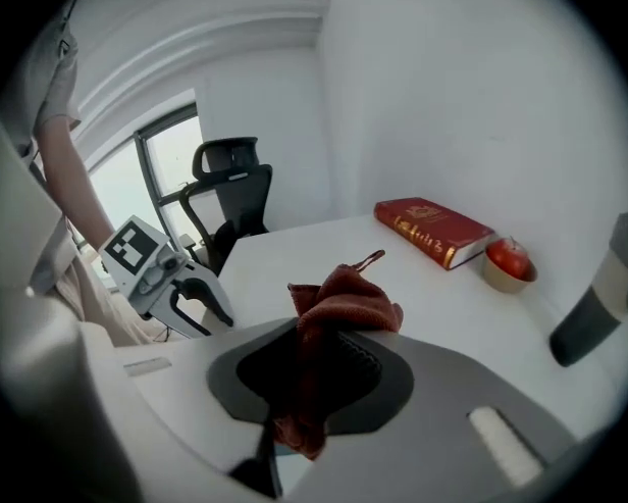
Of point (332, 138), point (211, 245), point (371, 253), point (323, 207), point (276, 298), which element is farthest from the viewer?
point (323, 207)

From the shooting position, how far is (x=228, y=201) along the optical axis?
75.1 cm

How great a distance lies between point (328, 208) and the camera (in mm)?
1499

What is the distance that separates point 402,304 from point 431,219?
240mm

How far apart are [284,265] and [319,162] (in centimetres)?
124.5

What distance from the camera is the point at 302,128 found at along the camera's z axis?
1.064 meters

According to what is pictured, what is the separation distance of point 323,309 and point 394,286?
0.189m

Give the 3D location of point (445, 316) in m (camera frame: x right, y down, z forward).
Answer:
(0.182, 0.093, 0.167)

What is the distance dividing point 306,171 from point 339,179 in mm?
363

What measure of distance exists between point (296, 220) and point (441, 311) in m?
1.434

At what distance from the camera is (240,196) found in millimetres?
768

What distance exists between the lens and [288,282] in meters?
0.276

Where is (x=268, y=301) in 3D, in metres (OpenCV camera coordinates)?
(-0.075, 0.083, 0.242)

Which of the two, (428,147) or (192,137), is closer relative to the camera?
(428,147)

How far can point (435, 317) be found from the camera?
0.171 meters

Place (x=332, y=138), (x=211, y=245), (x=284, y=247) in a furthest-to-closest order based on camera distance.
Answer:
(x=332, y=138) → (x=211, y=245) → (x=284, y=247)

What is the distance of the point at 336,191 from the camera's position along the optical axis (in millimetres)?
1222

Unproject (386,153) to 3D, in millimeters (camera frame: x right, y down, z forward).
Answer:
(300, -400, 527)

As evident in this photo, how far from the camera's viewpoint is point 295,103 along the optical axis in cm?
94.1

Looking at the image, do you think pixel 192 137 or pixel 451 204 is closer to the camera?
pixel 451 204

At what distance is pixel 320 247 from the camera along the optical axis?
0.360 metres

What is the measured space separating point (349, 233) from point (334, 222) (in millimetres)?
81
